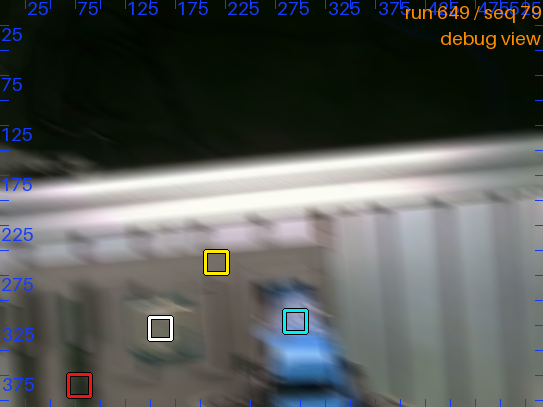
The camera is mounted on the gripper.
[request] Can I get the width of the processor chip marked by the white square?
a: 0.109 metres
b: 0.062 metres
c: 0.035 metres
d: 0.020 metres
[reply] c
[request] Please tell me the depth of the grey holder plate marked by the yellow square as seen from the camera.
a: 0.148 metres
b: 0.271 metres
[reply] b
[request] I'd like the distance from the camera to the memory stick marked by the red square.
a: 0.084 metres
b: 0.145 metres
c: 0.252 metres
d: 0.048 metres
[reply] c
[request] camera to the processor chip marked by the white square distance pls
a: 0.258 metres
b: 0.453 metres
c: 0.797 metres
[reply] a
